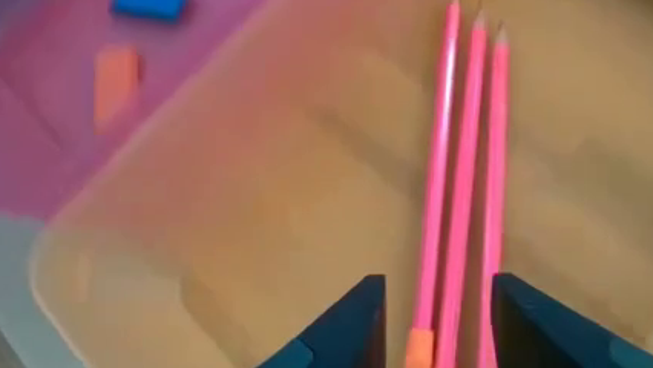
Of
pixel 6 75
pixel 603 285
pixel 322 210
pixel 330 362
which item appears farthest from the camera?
pixel 6 75

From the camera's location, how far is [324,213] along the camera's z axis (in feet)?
0.748

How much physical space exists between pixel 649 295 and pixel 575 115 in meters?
0.080

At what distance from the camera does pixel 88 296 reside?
0.640ft

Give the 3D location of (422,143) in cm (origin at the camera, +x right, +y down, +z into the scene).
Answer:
(4.4, -1.8, 22.3)

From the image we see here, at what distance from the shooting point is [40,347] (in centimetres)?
25.4

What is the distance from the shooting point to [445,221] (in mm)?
208

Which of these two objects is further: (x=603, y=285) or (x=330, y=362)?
(x=603, y=285)

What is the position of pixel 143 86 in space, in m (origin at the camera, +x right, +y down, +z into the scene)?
(-0.097, -0.052, 0.286)

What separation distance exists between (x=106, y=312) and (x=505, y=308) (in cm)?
16.5

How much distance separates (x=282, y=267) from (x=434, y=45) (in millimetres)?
126

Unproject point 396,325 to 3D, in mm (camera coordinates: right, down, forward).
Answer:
(29, 59, 202)

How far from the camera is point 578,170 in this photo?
197 millimetres

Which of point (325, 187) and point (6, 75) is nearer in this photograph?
point (325, 187)

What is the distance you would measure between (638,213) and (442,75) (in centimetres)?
10.2

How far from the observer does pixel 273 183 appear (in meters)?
0.241

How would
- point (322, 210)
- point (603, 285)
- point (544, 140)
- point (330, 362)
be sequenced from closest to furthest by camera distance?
1. point (330, 362)
2. point (603, 285)
3. point (544, 140)
4. point (322, 210)

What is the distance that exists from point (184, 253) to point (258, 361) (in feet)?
0.209

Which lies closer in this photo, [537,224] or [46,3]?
[537,224]

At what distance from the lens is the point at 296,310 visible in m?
0.218

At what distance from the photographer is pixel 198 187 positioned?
0.751ft

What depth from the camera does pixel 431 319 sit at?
0.196 metres

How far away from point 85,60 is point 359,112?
0.557 ft
